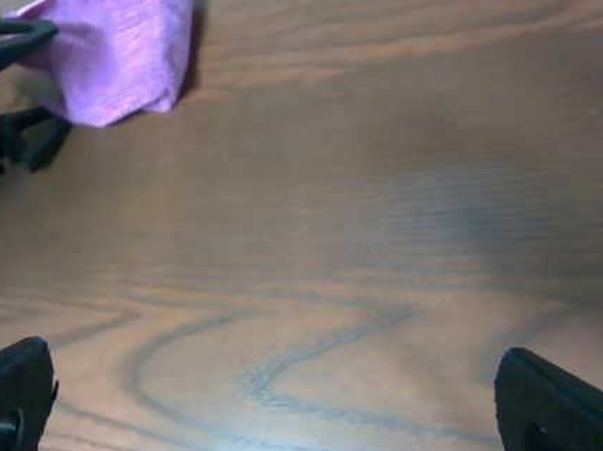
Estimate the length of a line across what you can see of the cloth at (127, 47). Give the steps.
Real size: about 14.1 cm
Opposite edges: (34, 69), (189, 33)
Size in pixels = sqrt((189 - 34)^2 + (69 - 33)^2) = 159 px
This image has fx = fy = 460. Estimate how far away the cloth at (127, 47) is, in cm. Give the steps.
Depth = focal length * real size / size in pixels = 460 * 14.1 / 159 = 40.8 cm
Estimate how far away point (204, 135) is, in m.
0.37
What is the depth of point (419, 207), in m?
0.29
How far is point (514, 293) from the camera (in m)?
0.25
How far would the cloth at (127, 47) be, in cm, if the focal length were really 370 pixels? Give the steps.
Depth = focal length * real size / size in pixels = 370 * 14.1 / 159 = 32.8 cm
